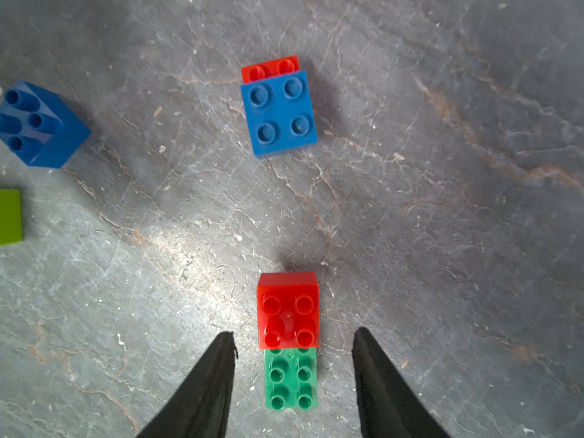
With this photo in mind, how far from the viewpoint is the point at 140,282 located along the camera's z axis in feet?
0.534

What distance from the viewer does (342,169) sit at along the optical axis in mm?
157

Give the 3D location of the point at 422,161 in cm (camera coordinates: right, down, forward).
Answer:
(8.3, -3.4, 15.7)

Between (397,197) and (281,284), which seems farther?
(397,197)

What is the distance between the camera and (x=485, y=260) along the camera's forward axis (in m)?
0.164

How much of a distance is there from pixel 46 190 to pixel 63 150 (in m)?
0.031

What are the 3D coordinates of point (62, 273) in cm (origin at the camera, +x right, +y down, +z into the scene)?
(-15.1, 3.3, 16.2)

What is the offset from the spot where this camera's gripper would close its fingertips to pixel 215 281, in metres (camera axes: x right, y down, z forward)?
(-0.051, -0.010, 0.067)

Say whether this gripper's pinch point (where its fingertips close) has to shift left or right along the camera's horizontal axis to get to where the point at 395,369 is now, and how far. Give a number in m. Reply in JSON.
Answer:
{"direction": "right", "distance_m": 0.029}

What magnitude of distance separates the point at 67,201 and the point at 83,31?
99 millimetres

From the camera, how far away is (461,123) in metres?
0.155

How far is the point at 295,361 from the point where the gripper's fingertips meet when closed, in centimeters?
6.1

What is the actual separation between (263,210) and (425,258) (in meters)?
0.111

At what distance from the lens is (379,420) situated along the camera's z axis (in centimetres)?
6.7

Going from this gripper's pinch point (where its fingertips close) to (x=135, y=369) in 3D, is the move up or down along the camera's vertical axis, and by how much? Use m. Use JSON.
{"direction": "down", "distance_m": 0.047}

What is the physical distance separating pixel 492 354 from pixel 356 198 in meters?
0.138

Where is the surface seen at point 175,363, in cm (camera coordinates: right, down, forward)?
(-7.9, 9.1, 16.8)

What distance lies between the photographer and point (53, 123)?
0.134 m

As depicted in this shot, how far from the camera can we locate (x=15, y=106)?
130mm

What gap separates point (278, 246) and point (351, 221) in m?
0.050

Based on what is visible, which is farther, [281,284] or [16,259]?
[16,259]

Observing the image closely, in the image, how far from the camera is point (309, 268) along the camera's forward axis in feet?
0.534

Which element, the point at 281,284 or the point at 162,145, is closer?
the point at 281,284

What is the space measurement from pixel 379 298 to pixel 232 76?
0.163m

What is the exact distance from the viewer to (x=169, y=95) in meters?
0.151
